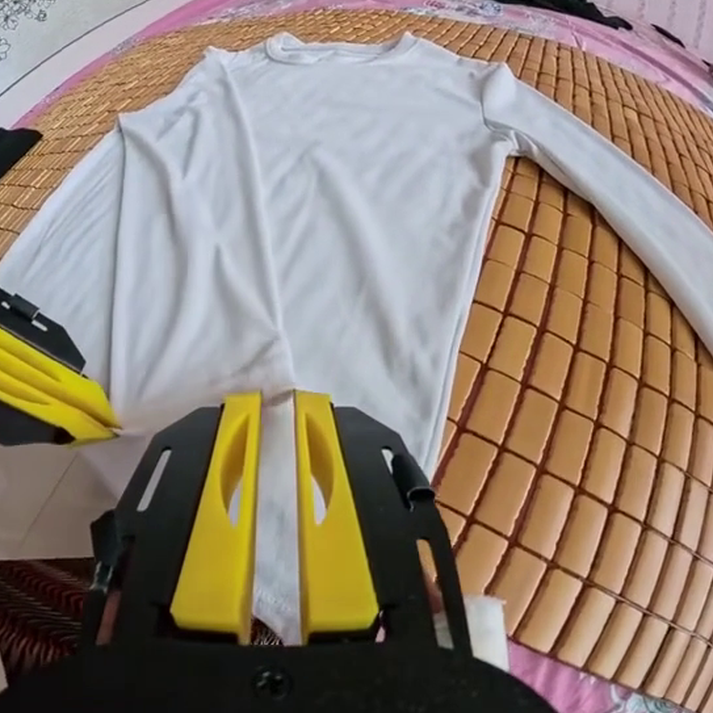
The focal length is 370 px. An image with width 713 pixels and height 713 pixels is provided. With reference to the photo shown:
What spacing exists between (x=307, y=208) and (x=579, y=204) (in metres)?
0.235

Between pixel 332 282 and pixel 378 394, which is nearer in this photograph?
pixel 378 394

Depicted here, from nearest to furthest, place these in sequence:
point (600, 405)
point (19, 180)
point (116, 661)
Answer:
point (116, 661), point (600, 405), point (19, 180)

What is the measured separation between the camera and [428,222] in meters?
0.270

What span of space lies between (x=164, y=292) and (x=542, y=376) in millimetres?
263

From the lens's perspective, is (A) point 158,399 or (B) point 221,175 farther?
(B) point 221,175

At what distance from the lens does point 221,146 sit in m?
0.337

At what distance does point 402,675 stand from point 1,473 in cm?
131.5

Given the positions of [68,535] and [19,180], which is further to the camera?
[68,535]

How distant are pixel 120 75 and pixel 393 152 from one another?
2.515 ft

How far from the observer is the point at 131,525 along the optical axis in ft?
0.201

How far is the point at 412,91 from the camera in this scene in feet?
1.252

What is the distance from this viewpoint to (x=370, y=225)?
0.269m

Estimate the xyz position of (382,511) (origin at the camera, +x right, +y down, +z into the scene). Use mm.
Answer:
(7, 33, 77)

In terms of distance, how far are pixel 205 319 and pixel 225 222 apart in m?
0.095

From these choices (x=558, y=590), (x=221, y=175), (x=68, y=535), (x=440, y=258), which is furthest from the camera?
(x=68, y=535)

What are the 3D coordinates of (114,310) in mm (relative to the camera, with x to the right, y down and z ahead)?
(-182, -39, 241)

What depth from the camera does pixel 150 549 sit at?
0.189 ft

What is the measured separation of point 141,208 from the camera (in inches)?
11.81

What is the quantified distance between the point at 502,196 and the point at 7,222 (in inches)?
24.25

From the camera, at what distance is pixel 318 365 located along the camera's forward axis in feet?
0.704

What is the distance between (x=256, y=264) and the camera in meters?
0.253

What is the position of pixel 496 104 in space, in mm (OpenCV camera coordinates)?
(174, -286, 365)
